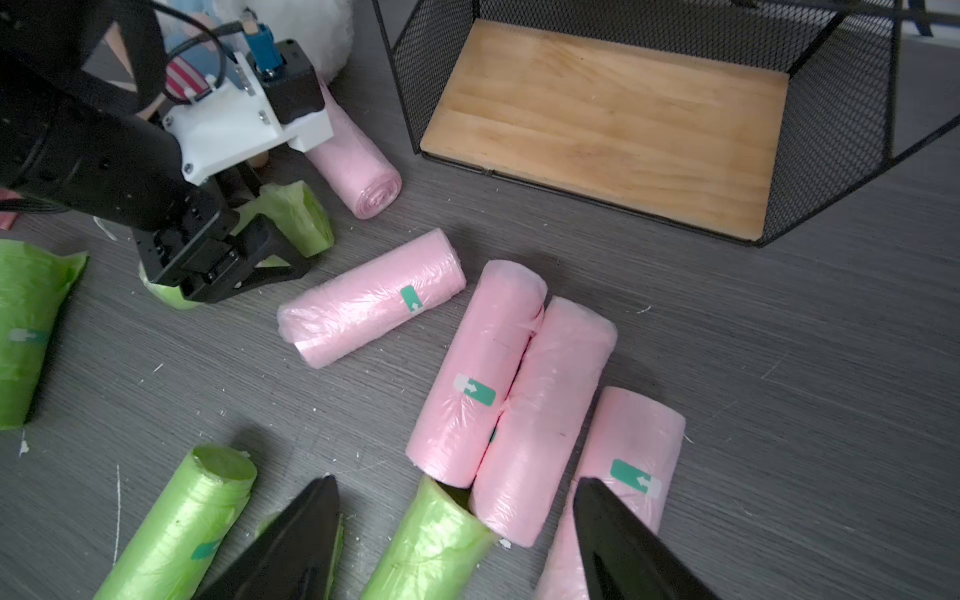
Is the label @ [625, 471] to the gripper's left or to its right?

right

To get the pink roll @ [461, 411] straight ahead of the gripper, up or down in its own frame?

down

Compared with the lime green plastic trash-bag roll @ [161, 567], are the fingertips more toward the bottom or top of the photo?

top

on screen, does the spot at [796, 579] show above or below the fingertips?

below

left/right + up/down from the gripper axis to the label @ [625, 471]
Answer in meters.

right by 0.091m, down by 0.077m

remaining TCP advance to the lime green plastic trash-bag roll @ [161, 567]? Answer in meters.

0.059m

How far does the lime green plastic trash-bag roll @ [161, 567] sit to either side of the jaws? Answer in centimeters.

left by 19.6cm

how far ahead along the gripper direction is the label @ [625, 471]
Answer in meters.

0.069m

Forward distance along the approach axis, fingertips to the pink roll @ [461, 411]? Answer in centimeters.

9.8cm

